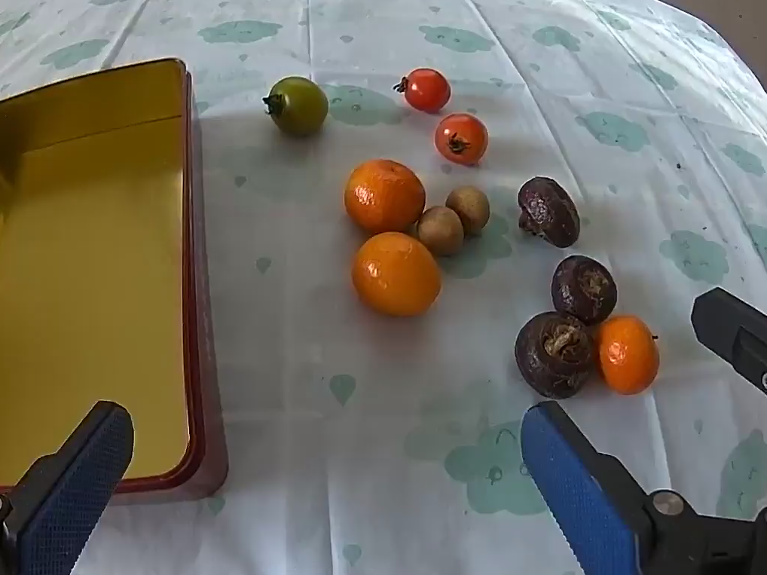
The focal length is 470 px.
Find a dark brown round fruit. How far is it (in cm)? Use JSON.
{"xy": [554, 349], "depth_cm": 18.2}
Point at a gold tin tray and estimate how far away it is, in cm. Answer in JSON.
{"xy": [47, 280], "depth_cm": 22.1}
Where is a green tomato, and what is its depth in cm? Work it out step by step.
Position in the image: (294, 104)
Edge pixels: (277, 126), (318, 85)
Size in the image = √((318 − 277)² + (126 − 85)²) = 58 px
True size ≈ 3.4 cm
Distance from the camera = focal length × true size / size in the image = 470 × 3.4 / 58 = 27.6 cm
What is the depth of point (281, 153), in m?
0.272
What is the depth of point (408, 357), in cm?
20.5
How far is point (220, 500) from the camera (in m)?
0.168
